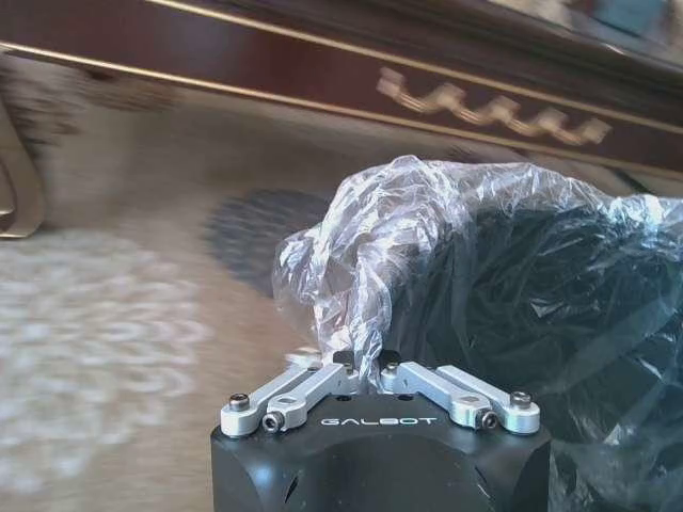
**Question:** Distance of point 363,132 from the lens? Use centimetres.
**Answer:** 141.8 centimetres.

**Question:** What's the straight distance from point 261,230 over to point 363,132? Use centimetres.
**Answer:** 69.8 centimetres.

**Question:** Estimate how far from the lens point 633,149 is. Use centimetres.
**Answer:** 84.2 centimetres.

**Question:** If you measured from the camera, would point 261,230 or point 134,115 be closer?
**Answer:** Point 261,230.

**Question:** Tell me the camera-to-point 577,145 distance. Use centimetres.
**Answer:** 80.5 centimetres.

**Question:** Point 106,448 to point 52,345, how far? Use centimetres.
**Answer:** 17.4 centimetres.

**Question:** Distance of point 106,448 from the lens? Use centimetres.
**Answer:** 49.4 centimetres.

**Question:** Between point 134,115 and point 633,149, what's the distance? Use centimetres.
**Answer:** 115.7 centimetres.

